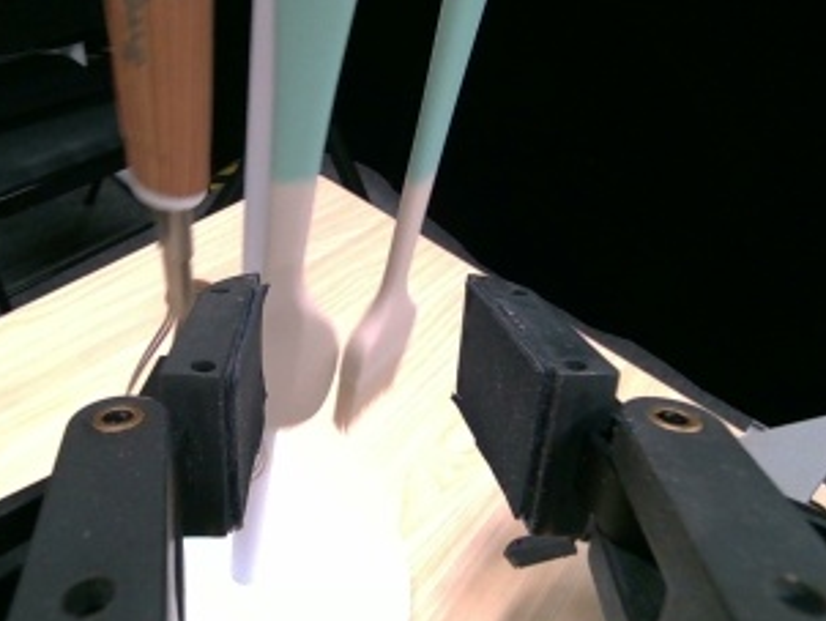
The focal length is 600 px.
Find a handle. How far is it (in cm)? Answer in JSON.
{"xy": [157, 28], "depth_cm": 11.3}
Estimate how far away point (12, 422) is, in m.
0.432
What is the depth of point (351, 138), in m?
1.737
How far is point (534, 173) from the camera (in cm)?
126.8
